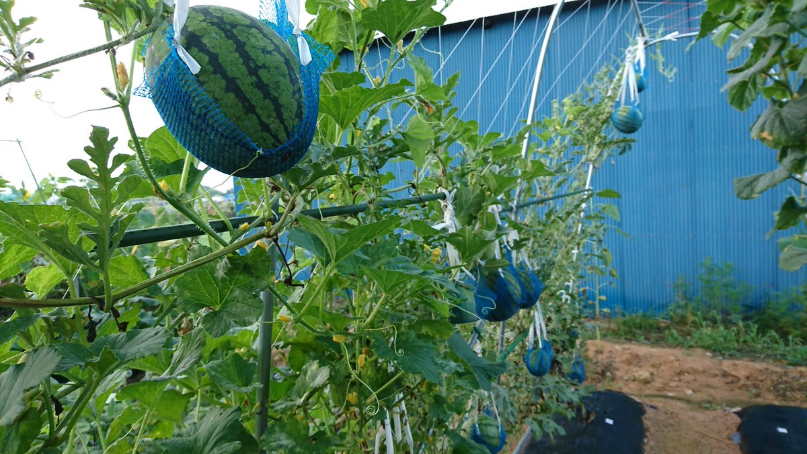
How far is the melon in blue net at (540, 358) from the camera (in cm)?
205.9
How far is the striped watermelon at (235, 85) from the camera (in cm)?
54.9
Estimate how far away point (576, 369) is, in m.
2.977
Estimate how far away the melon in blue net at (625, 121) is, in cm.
302.7
